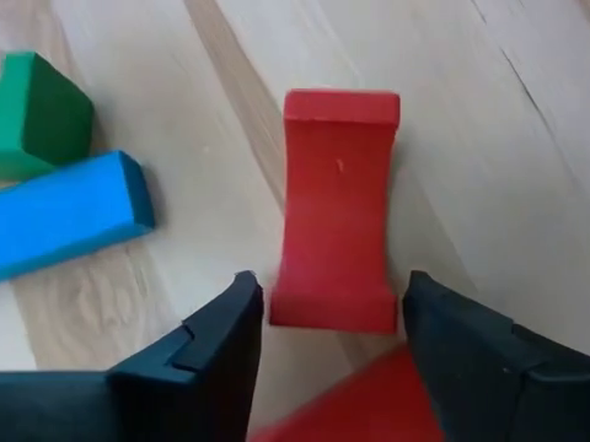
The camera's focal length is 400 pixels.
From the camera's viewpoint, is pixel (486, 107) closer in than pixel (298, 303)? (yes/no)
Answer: no
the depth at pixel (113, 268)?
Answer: ~5.0in
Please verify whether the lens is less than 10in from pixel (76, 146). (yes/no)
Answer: yes
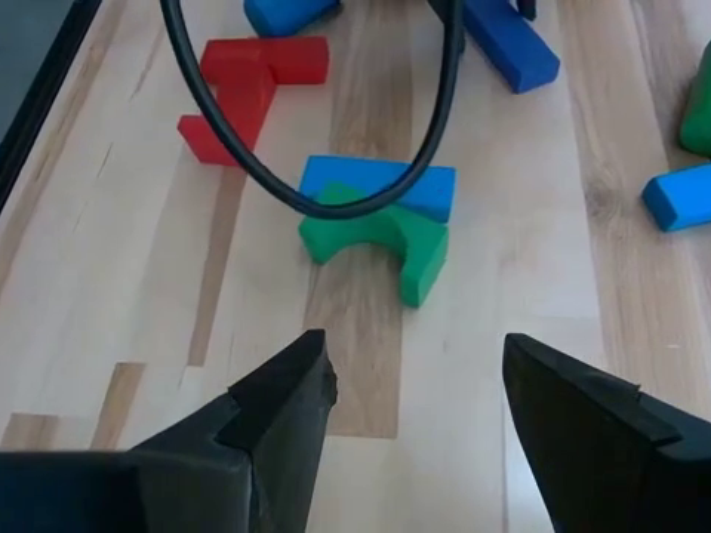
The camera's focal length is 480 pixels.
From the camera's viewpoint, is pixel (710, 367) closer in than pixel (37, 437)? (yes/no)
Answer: yes
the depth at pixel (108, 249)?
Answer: ~10.2in
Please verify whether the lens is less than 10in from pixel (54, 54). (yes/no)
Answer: no
